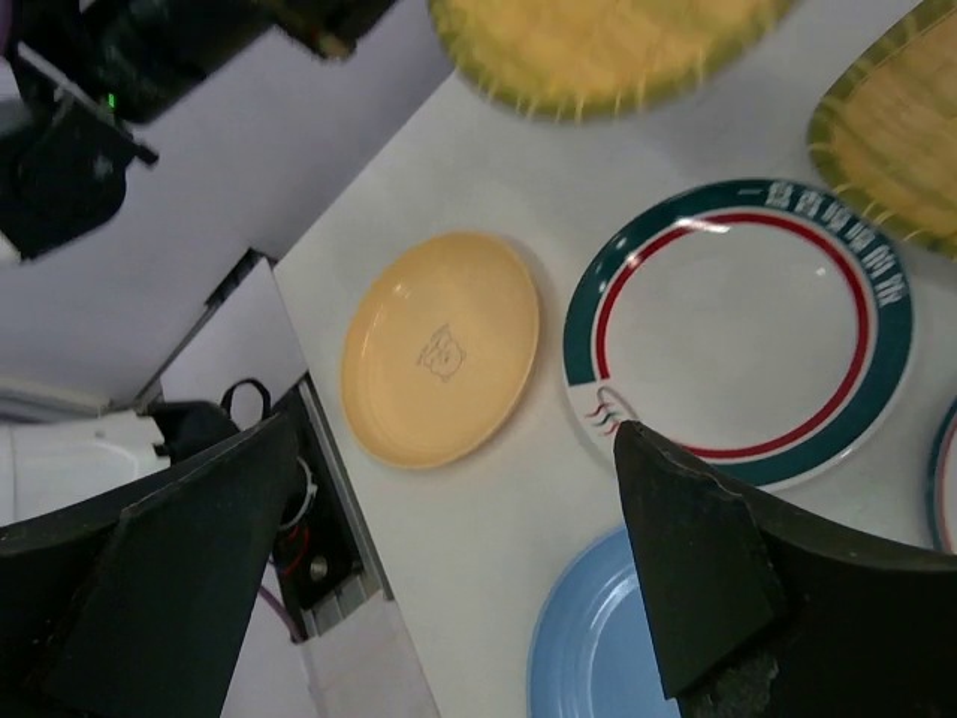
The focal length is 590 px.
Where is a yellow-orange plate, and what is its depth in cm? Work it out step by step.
Pixel: (437, 349)
Edges: (384, 461), (495, 238)
Span in pixels = sqrt((495 - 384)^2 + (461 - 238)^2) = 249 px
True span ≈ 19.9 cm
Depth = focal length * true span / span in pixels = 590 * 19.9 / 249 = 47.2 cm
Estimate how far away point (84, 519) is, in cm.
8.2
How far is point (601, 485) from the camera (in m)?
0.380
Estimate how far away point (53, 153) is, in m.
0.277
